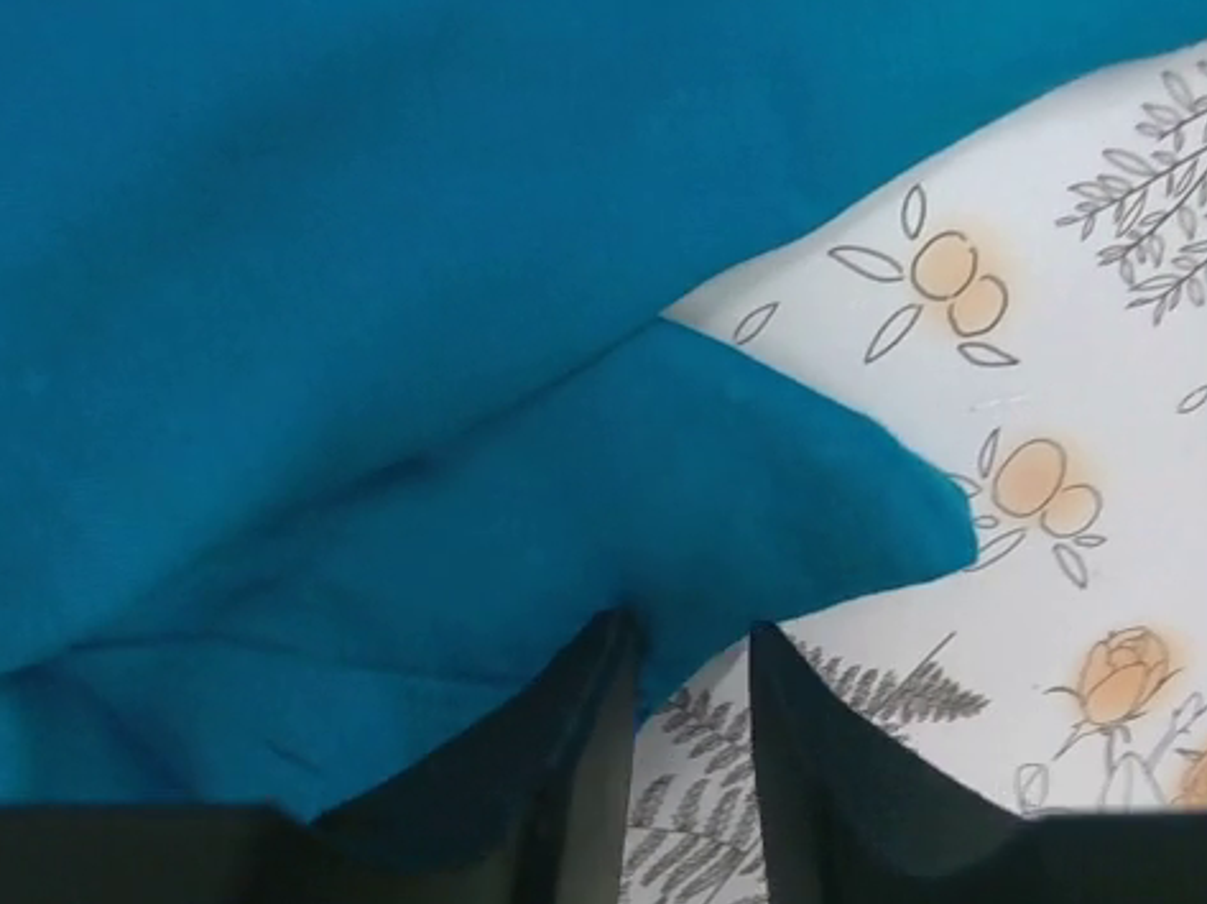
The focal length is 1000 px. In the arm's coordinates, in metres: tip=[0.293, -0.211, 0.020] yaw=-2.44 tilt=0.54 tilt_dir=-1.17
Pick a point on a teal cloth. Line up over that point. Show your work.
Teal cloth: at (310, 208)
Where the gripper would land: (685, 638)
Gap right in the picture ~ -0.044 m
Gap up in the picture ~ 0.062 m
Picture right, in the arm's axes = (cos(yaw), sin(yaw)) = (cos(-2.44), sin(-2.44)) = (-0.764, -0.645)
Picture up, in the arm's axes = (-sin(yaw), cos(yaw)) = (0.645, -0.764)
Move = gap right * picture right + gap up * picture up = -0.044 * (-0.764, -0.645) + 0.062 * (0.645, -0.764) = (0.074, -0.019) m
Target = tip + move = (0.293, -0.211) + (0.074, -0.019) = (0.367, -0.230) m
Distance to move = sqrt(0.074**2 + (-0.019)**2) = 0.076 m
Lined up already (within 0.02 m)? 0.076 >= 0.02, so no
